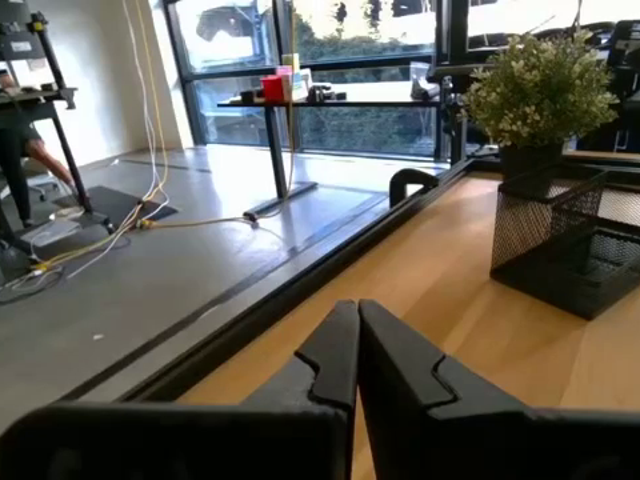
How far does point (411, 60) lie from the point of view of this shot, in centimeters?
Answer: around 320.5 cm
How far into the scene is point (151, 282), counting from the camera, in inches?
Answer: around 89.5 in
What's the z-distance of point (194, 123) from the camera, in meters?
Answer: around 4.963 m
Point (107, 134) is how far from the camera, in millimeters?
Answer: around 4544 mm
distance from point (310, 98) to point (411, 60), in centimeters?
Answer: around 127.3 cm
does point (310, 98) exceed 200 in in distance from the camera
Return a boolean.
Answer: false
